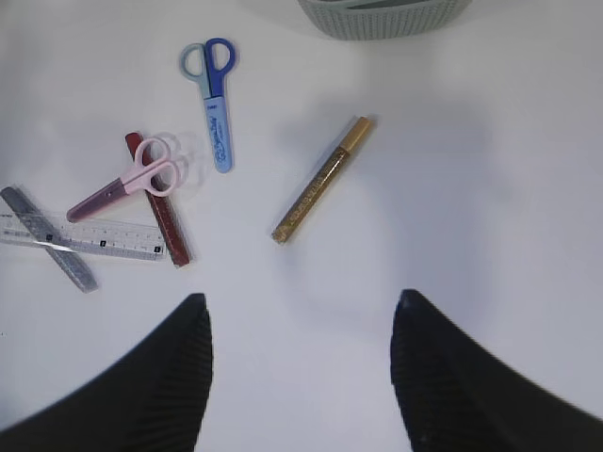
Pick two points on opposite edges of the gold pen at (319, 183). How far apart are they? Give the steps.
Physical span ≈ 13.0 cm
Opposite edges: (276, 241), (368, 119)
Span in pixels = sqrt((368 - 276)^2 + (241 - 119)^2) = 153 px
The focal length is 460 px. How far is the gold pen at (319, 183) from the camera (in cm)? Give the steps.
Depth = focal length * physical span / span in pixels = 460 * 13.0 / 153 = 39.1 cm
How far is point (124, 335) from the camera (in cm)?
42.2
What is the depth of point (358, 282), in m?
0.391
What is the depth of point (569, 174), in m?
0.371
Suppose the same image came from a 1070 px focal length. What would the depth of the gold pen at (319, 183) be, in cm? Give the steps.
Depth = focal length * physical span / span in pixels = 1070 * 13.0 / 153 = 90.9 cm
